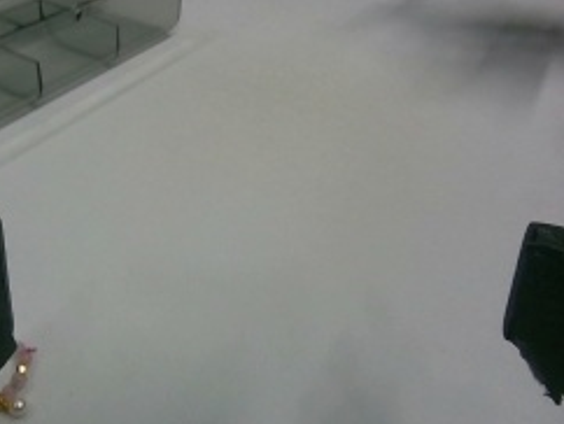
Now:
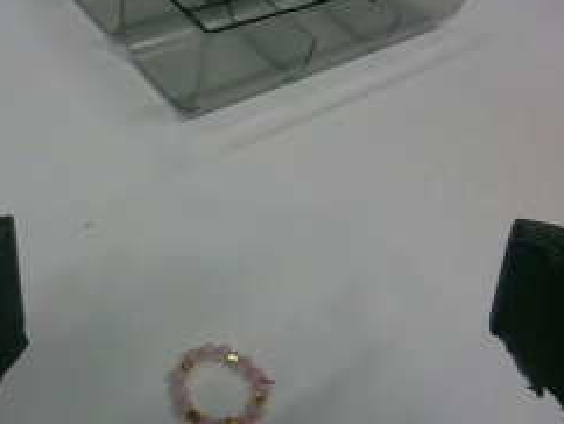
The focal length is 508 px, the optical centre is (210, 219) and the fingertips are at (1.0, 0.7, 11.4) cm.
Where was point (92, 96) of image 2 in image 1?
out of view
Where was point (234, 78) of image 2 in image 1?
out of view
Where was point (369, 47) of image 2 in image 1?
[107, 63]
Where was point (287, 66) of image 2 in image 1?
[28, 94]
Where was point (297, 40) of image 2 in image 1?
[26, 69]
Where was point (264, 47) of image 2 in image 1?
[0, 83]
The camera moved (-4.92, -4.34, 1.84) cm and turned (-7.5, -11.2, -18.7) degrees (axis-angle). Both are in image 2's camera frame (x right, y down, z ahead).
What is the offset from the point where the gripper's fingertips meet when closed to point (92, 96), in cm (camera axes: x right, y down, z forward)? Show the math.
In image 1: out of view, so can't triangulate
Depth by eye ≈ 21.9 cm
Right of the camera = (x − centre x) × depth ÷ focal length = (92 − 210) × 21.9 ÷ 508 = -5.1 cm
Down from the camera = (y − centre y) × depth ÷ focal length = (96 − 219) × 21.9 ÷ 508 = -5.3 cm
Offset = (right, down, depth) − fingertips = (-5.1, -5.3, 21.9) − (1.0, 0.7, 11.4) = (-6.1, -6.0, 10.5) cm
Between the fingers? no
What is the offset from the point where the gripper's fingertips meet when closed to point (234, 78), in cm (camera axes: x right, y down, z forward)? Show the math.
In image 1: out of view, so can't triangulate
Depth by eye ≈ 21.2 cm
Right of the camera = (x − centre x) × depth ÷ focal length = (234 − 210) × 21.2 ÷ 508 = 1.0 cm
Down from the camera = (y − centre y) × depth ÷ focal length = (78 − 219) × 21.2 ÷ 508 = -5.9 cm
Offset = (right, down, depth) − fingertips = (1.0, -5.9, 21.2) − (1.0, 0.7, 11.4) = (0.0, -6.6, 9.8) cm
Between the fingers? no
